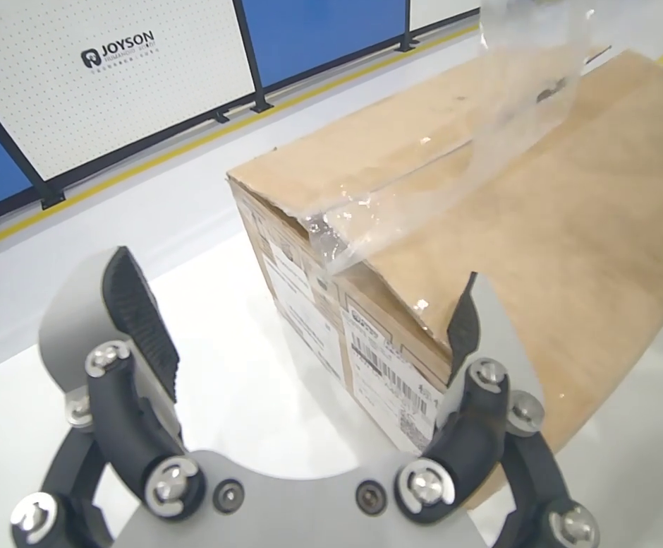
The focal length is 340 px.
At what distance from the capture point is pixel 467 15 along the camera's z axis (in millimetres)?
3192

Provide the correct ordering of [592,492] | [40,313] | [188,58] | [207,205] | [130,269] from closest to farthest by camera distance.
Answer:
[130,269], [592,492], [40,313], [207,205], [188,58]

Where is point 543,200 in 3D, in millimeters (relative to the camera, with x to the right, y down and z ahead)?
(104, -36, 171)

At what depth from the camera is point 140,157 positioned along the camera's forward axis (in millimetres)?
2107

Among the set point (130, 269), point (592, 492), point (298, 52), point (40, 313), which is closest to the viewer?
point (130, 269)

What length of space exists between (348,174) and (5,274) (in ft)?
6.688

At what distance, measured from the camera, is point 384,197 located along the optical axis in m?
0.175

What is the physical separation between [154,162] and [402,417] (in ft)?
7.643

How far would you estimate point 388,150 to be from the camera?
22.0cm

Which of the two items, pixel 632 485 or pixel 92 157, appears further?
pixel 92 157

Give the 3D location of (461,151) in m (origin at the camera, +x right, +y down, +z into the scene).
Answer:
(0.075, -0.071, 0.198)

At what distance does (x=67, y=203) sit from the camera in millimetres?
1835

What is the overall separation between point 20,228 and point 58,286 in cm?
73.0

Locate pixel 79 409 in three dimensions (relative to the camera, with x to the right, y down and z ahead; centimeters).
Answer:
(-5.8, 3.2, 7.2)

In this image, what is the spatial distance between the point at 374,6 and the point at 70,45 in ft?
7.183

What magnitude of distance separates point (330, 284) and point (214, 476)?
130 mm

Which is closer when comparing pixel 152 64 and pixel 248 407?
pixel 248 407

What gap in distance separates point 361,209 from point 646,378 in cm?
28.3

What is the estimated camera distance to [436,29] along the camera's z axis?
3.048 m

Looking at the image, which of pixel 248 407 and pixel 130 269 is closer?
pixel 130 269

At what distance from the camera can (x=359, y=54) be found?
2719 mm

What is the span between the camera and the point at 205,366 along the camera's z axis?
0.318 m

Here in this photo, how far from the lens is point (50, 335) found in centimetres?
7.0
